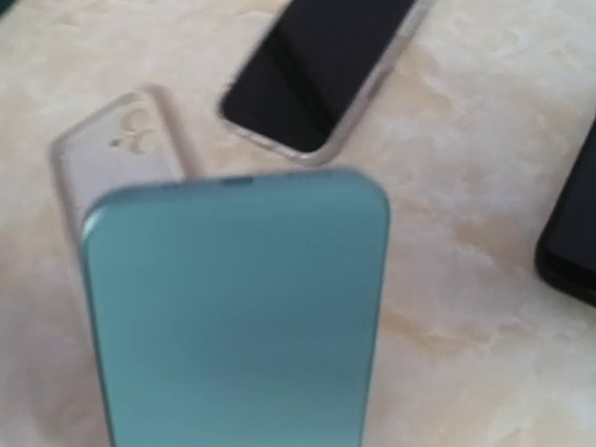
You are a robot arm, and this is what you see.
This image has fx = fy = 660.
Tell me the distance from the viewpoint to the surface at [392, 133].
32.1 centimetres.

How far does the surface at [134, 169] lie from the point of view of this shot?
35.7 centimetres.

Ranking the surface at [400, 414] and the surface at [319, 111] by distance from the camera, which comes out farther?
The surface at [319, 111].

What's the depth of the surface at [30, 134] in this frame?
39.7 centimetres.

